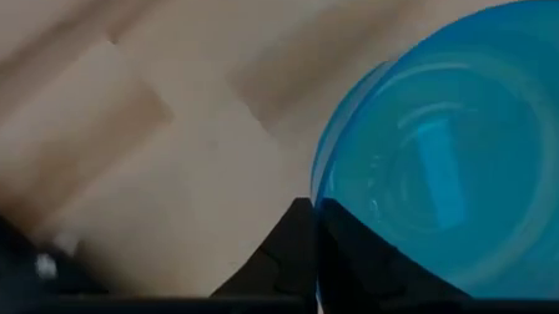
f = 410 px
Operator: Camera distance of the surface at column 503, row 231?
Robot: Around 14.0 cm.
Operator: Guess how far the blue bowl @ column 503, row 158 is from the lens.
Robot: Around 13.7 cm.
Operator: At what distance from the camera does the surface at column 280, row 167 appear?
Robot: Around 19.9 cm.
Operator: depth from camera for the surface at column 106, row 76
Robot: Around 17.7 cm.
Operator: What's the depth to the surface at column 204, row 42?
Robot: Around 17.4 cm.
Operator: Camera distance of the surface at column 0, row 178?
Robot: Around 19.1 cm.
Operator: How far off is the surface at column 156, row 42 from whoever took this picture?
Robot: Around 17.3 cm.
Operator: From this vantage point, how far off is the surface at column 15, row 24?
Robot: Around 16.6 cm.
